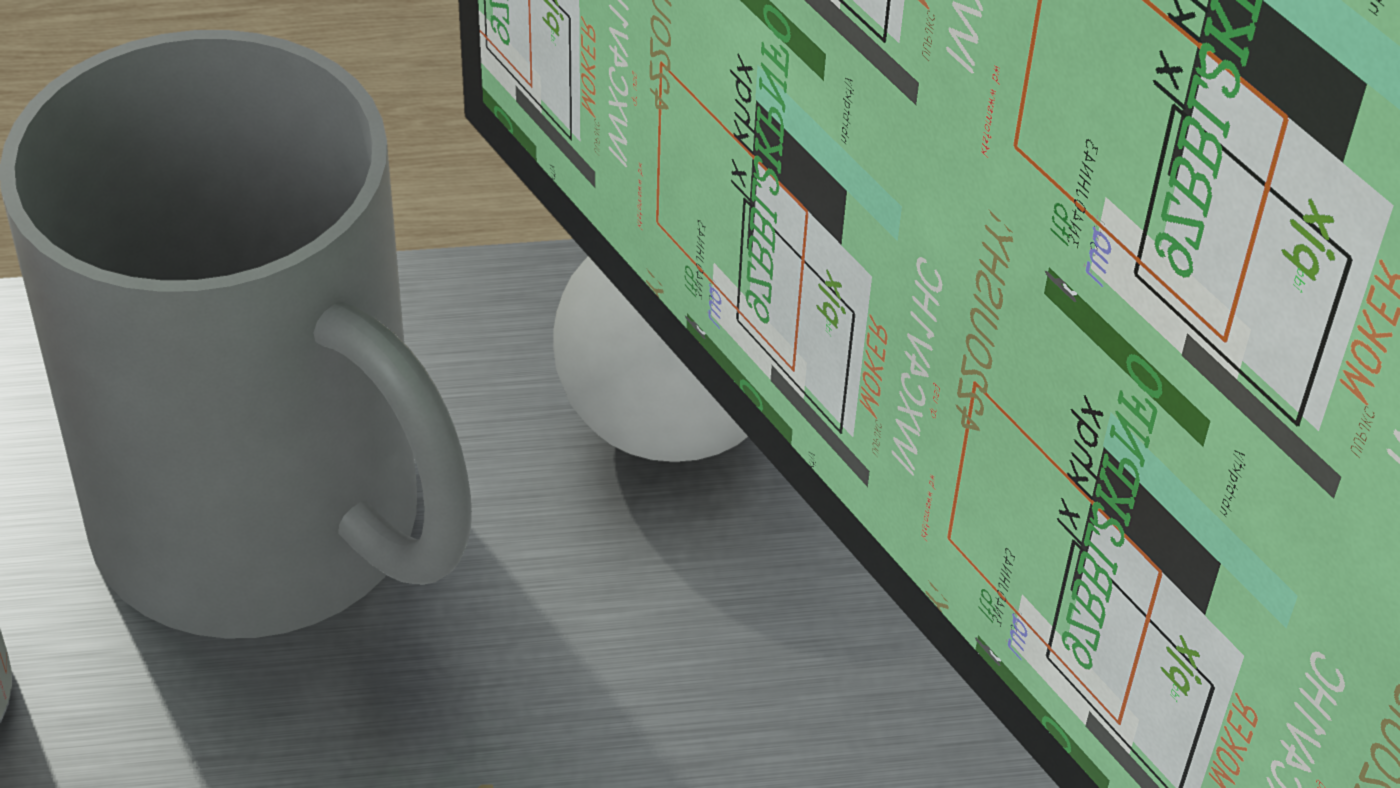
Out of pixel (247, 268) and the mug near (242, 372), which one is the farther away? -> pixel (247, 268)
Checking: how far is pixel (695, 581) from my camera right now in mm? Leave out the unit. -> 587
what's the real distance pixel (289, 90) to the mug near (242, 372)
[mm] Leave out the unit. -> 72
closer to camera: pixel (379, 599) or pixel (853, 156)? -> pixel (853, 156)
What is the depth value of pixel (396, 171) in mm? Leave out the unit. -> 1683
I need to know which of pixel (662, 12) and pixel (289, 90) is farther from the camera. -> pixel (289, 90)
